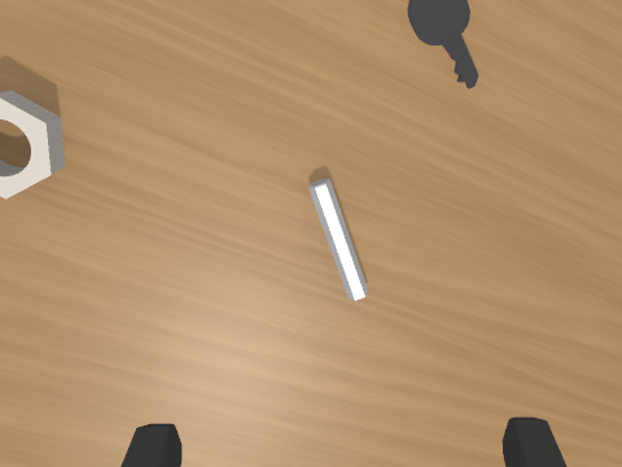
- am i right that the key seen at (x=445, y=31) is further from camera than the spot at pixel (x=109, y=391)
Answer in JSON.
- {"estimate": false}
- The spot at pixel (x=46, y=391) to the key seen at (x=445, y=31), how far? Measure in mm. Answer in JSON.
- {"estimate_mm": 227}
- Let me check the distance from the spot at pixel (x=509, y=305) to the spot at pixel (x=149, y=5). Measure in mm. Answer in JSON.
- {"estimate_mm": 202}
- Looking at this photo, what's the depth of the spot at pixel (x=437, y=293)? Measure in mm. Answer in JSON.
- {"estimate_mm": 263}
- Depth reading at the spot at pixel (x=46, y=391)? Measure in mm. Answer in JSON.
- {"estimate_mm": 258}
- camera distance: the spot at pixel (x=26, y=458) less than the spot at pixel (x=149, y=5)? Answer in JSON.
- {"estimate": false}
